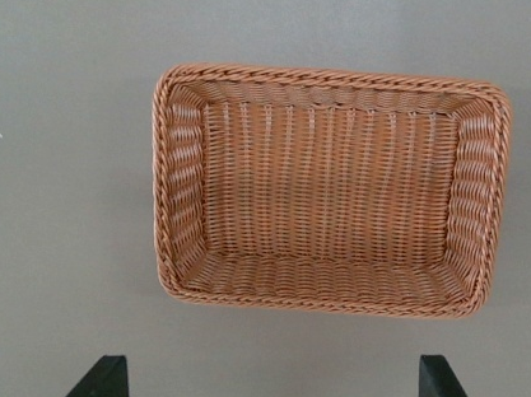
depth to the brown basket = 54 centimeters.
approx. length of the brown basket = 34 centimeters.
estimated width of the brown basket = 24 centimeters.
